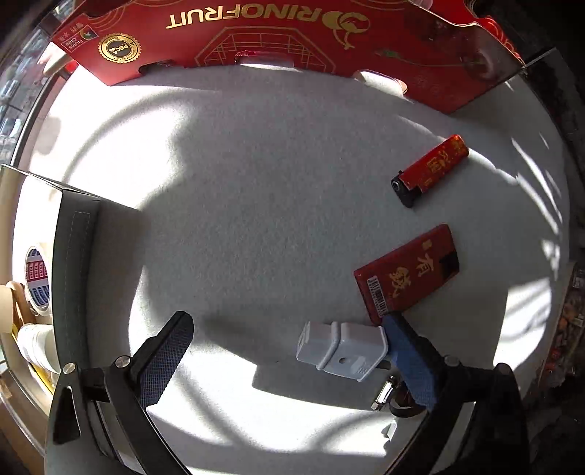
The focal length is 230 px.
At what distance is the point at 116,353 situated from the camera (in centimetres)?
10.1

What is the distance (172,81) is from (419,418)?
10.53 inches

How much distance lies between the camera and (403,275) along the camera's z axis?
101mm

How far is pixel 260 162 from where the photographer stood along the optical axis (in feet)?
0.335

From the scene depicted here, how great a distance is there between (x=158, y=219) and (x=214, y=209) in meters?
0.032

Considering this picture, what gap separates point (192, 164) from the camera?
0.330 feet

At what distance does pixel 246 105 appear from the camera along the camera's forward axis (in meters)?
0.101

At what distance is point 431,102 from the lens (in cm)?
9.5

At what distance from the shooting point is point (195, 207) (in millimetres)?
101

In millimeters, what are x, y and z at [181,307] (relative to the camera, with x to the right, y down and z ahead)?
(-53, 29, 103)

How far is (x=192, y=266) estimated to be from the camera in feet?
0.335

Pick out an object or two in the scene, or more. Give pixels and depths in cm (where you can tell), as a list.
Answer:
- red RINOFRUIT carton (255, 33)
- white felt-covered table (255, 182): 10.2 cm
- small white plastic plug adapter (342, 348): 8.8 cm
- black cap (409, 194): 9.9 cm
- bright metal hose clamp (384, 394): 10.8 cm
- grey-edged storage box (73, 263)

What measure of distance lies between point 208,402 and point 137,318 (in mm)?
64

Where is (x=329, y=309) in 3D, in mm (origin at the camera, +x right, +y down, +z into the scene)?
(21, 29, 105)
